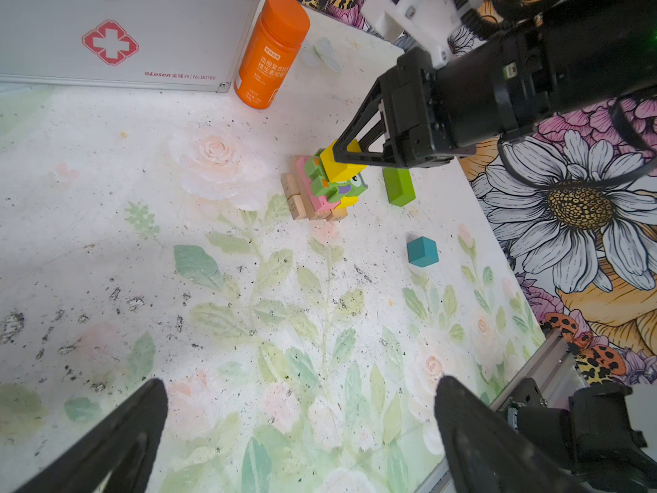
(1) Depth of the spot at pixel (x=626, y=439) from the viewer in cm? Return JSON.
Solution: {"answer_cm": 31.9}
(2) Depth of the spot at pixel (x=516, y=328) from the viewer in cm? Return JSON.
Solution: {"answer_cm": 54.3}
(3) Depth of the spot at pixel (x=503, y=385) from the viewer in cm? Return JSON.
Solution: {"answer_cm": 45.9}
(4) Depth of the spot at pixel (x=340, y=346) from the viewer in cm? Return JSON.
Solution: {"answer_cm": 30.6}
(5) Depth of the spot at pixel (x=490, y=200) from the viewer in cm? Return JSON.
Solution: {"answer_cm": 70.2}
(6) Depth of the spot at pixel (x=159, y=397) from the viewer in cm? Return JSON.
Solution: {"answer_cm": 8.8}
